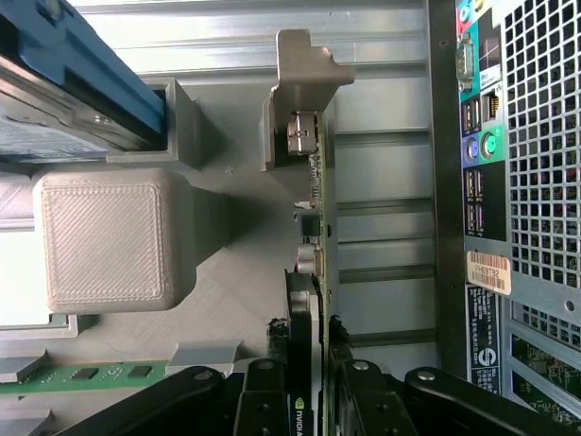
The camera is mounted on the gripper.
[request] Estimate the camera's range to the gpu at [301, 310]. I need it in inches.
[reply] That's 5.4 in.
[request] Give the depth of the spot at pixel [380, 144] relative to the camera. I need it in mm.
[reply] Roughly 219 mm.
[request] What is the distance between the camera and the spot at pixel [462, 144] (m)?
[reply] 0.201 m or so.
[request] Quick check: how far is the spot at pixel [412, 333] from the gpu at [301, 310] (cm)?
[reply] 11.5 cm
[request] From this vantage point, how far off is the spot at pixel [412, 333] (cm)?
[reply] Depth: 22.2 cm.
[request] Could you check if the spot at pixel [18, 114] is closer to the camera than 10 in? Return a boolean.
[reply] True
